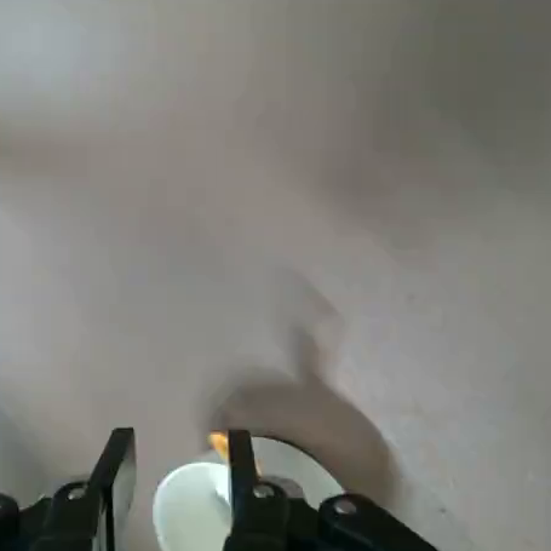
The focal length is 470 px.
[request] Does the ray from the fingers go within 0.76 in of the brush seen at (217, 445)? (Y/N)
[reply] N.
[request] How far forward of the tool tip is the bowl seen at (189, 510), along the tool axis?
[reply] 4.5 in.
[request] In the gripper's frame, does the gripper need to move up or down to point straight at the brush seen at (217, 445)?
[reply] Down.
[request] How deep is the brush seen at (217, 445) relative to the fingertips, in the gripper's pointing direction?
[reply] 3.4 in.
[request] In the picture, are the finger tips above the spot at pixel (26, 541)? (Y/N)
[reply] Y.
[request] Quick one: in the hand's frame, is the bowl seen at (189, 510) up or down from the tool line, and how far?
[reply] Down 3.7 in.
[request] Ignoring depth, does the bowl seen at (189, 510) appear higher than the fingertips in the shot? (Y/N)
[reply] N.
